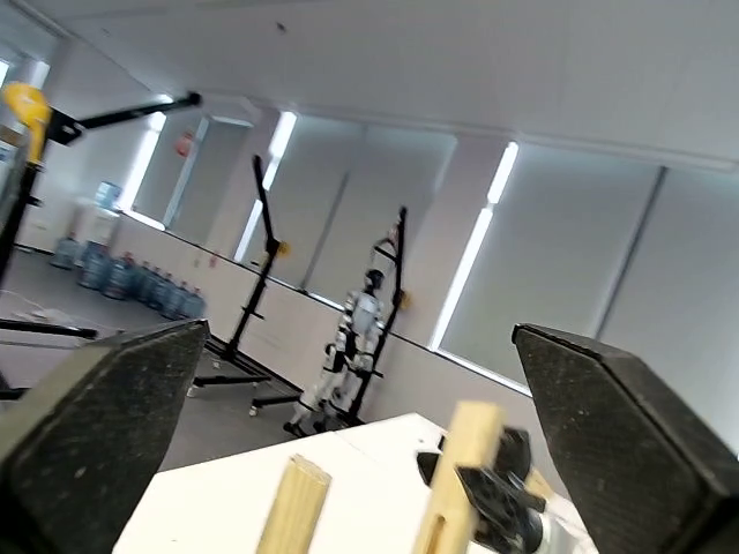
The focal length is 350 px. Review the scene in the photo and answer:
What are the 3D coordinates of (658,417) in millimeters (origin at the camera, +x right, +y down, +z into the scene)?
(46, 18, 55)

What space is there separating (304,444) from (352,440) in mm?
163

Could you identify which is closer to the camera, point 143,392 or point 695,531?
point 695,531

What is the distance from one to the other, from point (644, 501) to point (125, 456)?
90 millimetres

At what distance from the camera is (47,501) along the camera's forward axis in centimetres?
4.9

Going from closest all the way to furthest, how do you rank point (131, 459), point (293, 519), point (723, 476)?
point (723, 476)
point (131, 459)
point (293, 519)

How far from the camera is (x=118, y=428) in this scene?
64 mm

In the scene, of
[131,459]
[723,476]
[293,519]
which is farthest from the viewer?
[293,519]

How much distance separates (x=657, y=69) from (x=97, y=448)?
2322 millimetres

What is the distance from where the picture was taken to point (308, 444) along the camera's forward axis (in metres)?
0.813

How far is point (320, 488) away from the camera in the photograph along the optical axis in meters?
0.260

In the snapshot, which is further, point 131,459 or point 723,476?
point 131,459

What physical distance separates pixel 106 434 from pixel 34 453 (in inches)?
0.58

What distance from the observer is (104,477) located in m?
0.060

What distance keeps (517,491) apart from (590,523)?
28.7cm

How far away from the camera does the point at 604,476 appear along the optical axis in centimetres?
6.4

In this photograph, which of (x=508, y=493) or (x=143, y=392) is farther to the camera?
(x=508, y=493)

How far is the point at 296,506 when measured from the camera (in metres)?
0.259

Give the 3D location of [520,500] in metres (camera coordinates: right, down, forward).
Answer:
(0.131, 0.172, 0.304)

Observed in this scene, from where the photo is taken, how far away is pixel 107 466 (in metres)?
0.061

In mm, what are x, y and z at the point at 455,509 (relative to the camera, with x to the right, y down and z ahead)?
(76, 182, 308)

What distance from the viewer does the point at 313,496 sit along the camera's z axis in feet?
0.850
